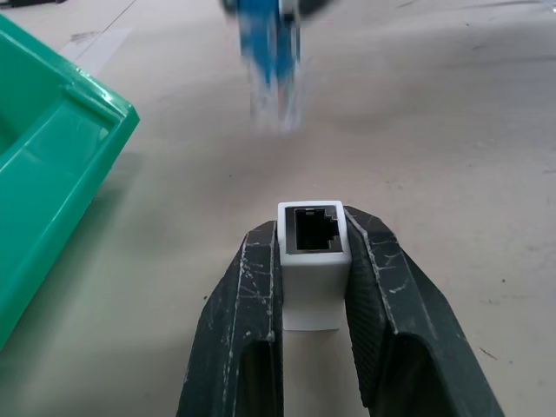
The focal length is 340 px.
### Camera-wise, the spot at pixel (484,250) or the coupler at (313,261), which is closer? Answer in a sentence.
That's the coupler at (313,261).

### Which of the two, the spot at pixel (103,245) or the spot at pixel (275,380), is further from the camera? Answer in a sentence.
I'd go with the spot at pixel (103,245).

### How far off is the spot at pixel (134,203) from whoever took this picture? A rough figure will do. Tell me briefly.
5 inches from the camera.

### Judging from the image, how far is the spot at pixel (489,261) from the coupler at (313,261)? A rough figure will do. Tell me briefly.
Looks like 2 inches.

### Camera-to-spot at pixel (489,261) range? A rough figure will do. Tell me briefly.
Approximately 4 inches.

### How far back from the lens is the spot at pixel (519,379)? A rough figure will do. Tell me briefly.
Close to 3 inches.

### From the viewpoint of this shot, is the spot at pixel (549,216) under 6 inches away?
yes

